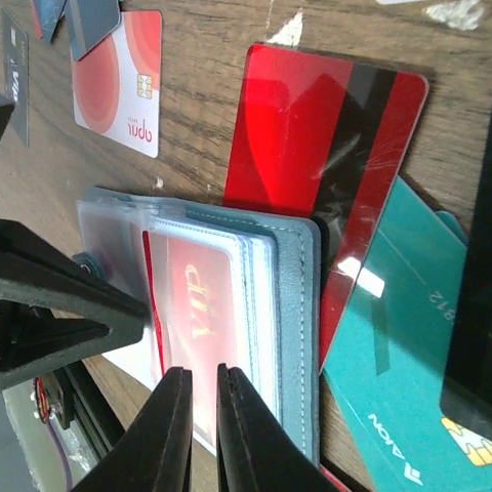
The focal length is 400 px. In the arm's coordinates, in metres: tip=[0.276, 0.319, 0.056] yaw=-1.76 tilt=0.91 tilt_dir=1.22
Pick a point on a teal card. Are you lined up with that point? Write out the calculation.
Teal card: at (395, 380)
Spot straight below the gripper: (298, 342)
Error right in the picture ≈ 0.025 m
Error up in the picture ≈ 0.000 m
Picture right, in the arm's axes = (cos(yaw), sin(yaw)) = (cos(-1.76), sin(-1.76)) = (-0.188, -0.982)
Picture up, in the arm's axes = (-sin(yaw), cos(yaw)) = (0.982, -0.188)
Move = error right * picture right + error up * picture up = 0.025 * (-0.188, -0.982) + 0.000 * (0.982, -0.188) = (-0.005, -0.025) m
Target = tip + move = (0.276, 0.319) + (-0.005, -0.025) = (0.271, 0.294) m
Length of the move = sqrt((-0.005)^2 + (-0.025)^2) = 0.025 m
Lined up (within 0.02 m)? 0.025 >= 0.02, so no
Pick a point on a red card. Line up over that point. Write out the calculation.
Red card: at (323, 134)
Spot straight below the gripper: (298, 342)
Error right in the picture ≈ -0.002 m
Error up in the picture ≈ 0.058 m
Picture right, in the arm's axes = (cos(yaw), sin(yaw)) = (cos(-1.76), sin(-1.76)) = (-0.188, -0.982)
Picture up, in the arm's axes = (-sin(yaw), cos(yaw)) = (0.982, -0.188)
Move = error right * picture right + error up * picture up = -0.002 * (-0.188, -0.982) + 0.058 * (0.982, -0.188) = (0.057, -0.009) m
Target = tip + move = (0.276, 0.319) + (0.057, -0.009) = (0.333, 0.310) m
Length of the move = sqrt(0.057^2 + (-0.009)^2) = 0.058 m
Lined up before the move (within 0.02 m)? 0.058 >= 0.02, so no
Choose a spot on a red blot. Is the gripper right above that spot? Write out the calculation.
Red blot: at (99, 86)
Spot straight below the gripper: (298, 342)
Error right in the picture ≈ -0.130 m
Error up in the picture ≈ 0.077 m
Picture right, in the arm's axes = (cos(yaw), sin(yaw)) = (cos(-1.76), sin(-1.76)) = (-0.188, -0.982)
Picture up, in the arm's axes = (-sin(yaw), cos(yaw)) = (0.982, -0.188)
Move = error right * picture right + error up * picture up = -0.130 * (-0.188, -0.982) + 0.077 * (0.982, -0.188) = (0.100, 0.113) m
Target = tip + move = (0.276, 0.319) + (0.100, 0.113) = (0.376, 0.432) m
Length of the move = sqrt(0.100^2 + 0.113^2) = 0.151 m
Lined up (within 0.02 m)? 0.151 >= 0.02, so no
